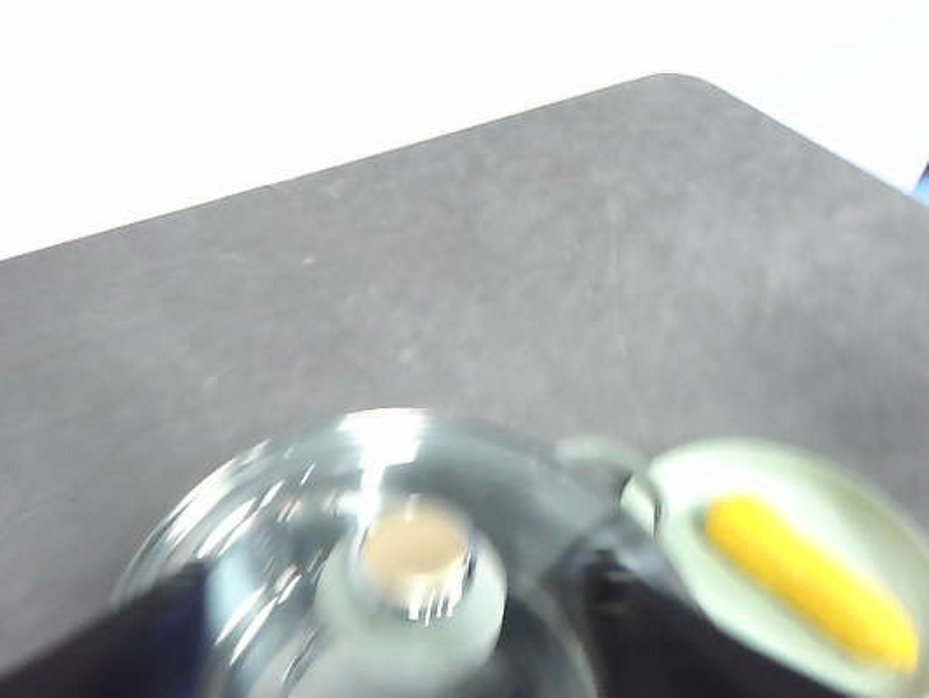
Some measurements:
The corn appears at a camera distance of 45.2 cm.
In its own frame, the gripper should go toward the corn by 26.2 cm right and 19.0 cm down.
